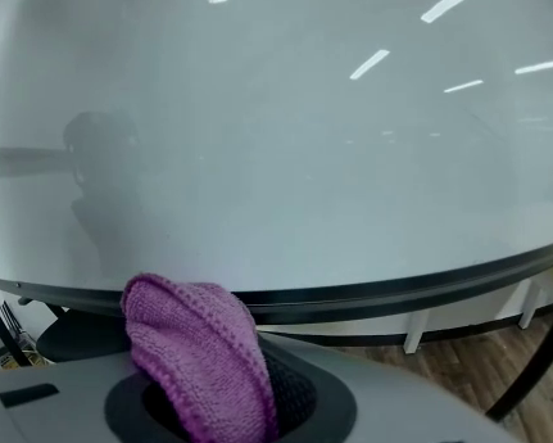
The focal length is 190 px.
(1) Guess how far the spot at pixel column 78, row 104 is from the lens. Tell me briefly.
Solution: 0.317 metres from the camera.
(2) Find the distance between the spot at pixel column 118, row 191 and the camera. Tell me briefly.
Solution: It's 0.349 metres away.
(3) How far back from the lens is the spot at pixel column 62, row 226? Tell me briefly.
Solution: Estimated at 0.358 metres.
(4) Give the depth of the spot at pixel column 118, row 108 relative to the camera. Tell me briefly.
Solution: 0.323 metres.
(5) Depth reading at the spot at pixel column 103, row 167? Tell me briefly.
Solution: Looks like 0.341 metres.
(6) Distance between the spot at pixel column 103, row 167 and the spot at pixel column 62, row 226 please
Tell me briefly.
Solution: ~0.264 metres
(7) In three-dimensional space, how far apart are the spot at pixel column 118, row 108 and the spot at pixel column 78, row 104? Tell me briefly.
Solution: Somewhere around 0.179 metres.
